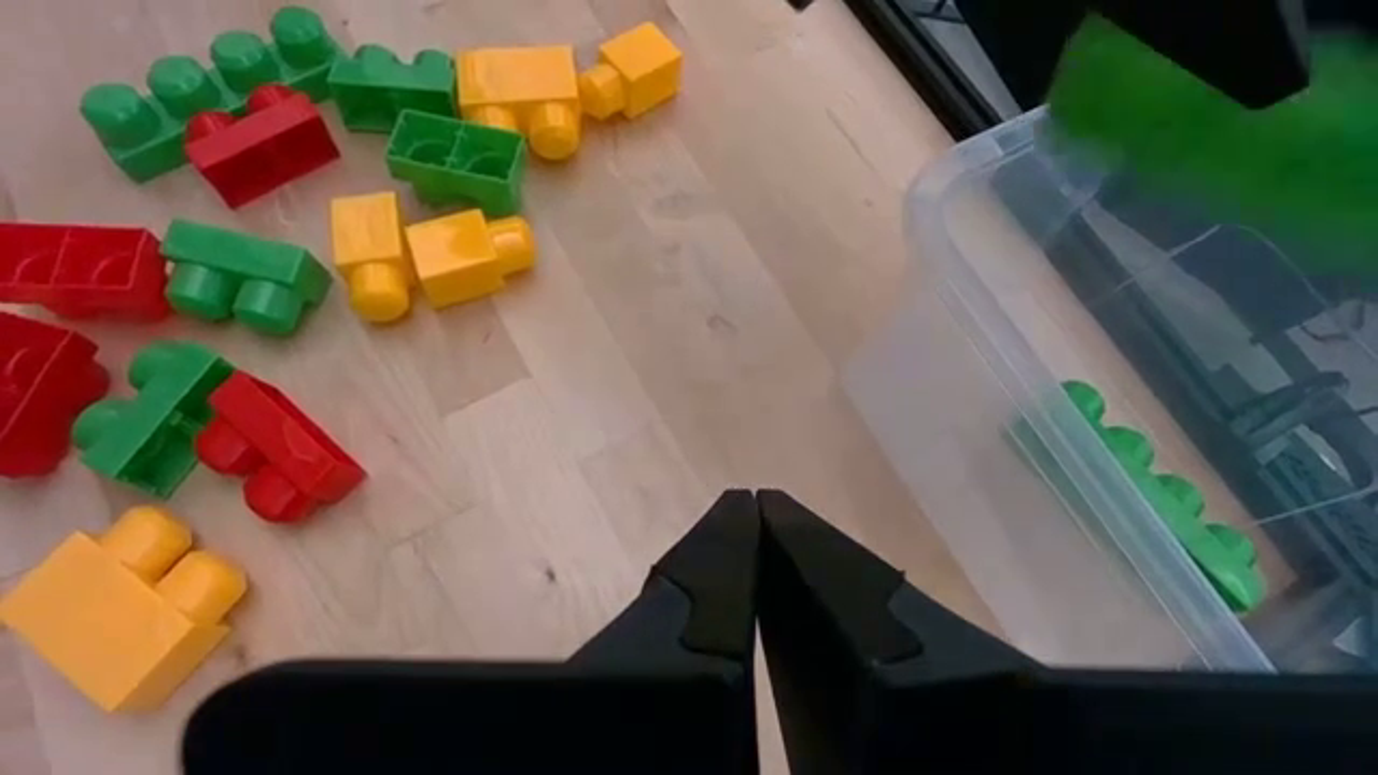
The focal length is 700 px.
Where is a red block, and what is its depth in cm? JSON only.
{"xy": [255, 151], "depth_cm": 34.4}
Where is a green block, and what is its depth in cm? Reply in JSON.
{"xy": [136, 121], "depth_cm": 33.8}
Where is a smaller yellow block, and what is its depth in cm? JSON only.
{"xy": [371, 259], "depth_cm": 32.6}
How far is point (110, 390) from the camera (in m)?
0.32
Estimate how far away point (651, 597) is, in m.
0.07
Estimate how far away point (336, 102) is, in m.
0.37
